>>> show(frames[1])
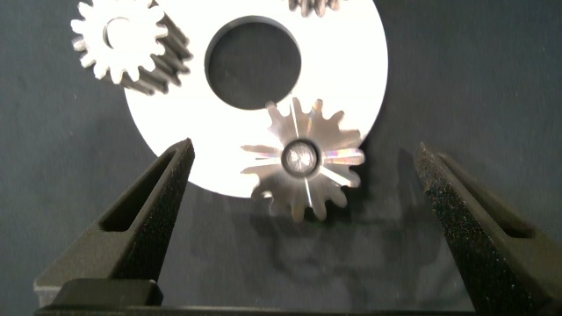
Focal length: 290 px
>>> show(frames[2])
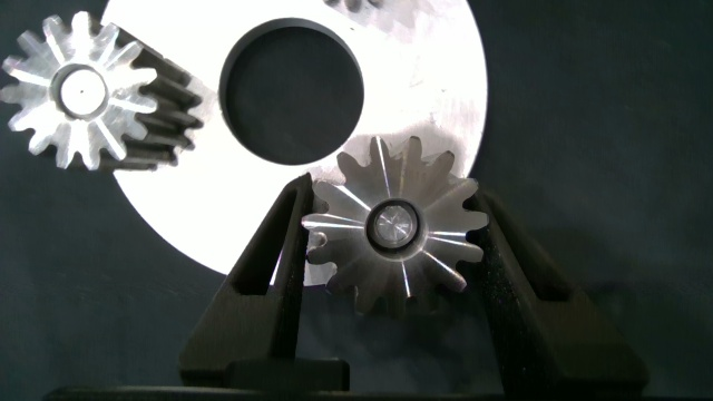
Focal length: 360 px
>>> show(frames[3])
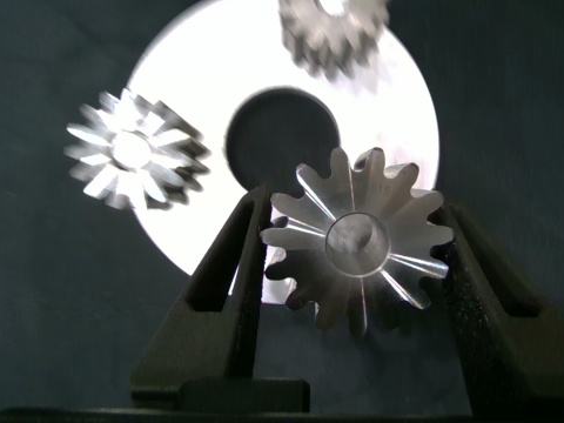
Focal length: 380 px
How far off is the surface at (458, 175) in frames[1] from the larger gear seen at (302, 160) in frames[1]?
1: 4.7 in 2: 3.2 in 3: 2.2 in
3

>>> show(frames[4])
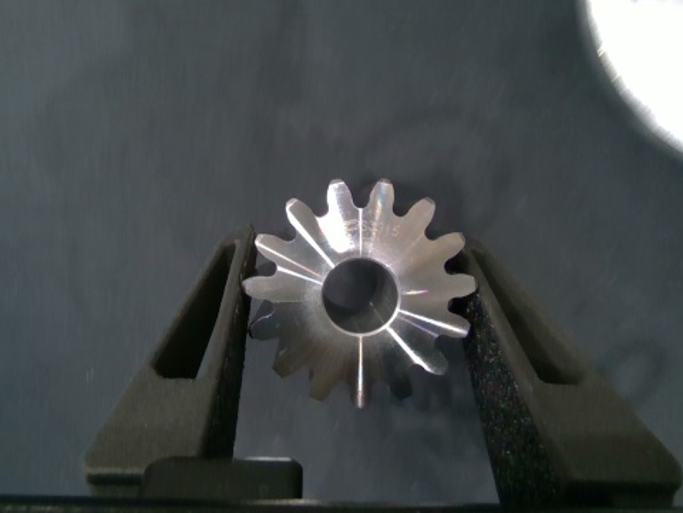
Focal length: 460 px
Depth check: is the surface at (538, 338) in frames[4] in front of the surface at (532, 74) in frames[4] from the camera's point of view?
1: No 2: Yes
2

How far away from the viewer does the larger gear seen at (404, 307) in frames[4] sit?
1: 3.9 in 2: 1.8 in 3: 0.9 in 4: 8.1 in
1

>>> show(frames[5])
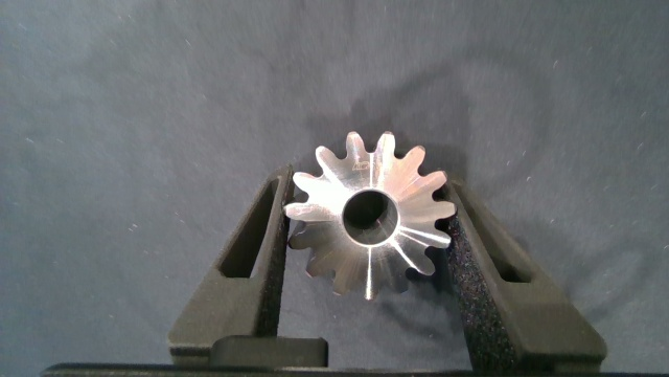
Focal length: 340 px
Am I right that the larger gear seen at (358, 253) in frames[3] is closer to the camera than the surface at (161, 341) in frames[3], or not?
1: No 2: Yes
1

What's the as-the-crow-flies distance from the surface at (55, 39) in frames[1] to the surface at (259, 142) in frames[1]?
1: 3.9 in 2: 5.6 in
2

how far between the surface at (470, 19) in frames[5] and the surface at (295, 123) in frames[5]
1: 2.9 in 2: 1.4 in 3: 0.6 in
1

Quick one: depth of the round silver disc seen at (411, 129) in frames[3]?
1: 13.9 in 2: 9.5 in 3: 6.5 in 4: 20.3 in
3

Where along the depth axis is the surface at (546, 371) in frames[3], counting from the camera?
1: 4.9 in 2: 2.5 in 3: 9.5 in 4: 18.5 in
2

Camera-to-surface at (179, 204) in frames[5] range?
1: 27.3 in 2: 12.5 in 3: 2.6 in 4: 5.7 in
4

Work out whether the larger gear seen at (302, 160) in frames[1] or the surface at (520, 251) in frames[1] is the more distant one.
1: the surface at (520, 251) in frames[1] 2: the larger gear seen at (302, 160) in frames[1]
2

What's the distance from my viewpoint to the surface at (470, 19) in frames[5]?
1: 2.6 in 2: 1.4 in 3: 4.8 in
3

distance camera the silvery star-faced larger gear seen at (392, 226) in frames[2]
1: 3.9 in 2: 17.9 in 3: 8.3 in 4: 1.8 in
1

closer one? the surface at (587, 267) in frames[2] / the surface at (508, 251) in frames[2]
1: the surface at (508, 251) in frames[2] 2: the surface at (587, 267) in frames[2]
1

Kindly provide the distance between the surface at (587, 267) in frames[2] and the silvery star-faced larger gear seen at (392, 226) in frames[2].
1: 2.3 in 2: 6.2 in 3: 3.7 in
3

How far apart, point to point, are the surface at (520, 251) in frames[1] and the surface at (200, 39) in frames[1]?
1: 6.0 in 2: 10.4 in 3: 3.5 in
1

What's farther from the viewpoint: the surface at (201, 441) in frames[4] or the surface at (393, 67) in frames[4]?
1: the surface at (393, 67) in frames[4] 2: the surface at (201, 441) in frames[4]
1

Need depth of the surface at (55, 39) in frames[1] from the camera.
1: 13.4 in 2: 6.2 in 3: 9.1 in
2

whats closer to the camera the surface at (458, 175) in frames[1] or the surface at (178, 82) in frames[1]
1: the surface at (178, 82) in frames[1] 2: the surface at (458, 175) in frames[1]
2

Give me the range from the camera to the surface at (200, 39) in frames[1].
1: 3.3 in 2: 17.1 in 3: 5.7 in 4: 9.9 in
3

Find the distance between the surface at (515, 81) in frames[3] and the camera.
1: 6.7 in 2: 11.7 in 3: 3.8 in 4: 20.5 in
1

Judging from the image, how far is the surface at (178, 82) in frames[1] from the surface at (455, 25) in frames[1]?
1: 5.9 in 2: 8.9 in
1

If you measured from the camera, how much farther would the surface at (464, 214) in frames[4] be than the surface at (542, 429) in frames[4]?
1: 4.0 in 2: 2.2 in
1

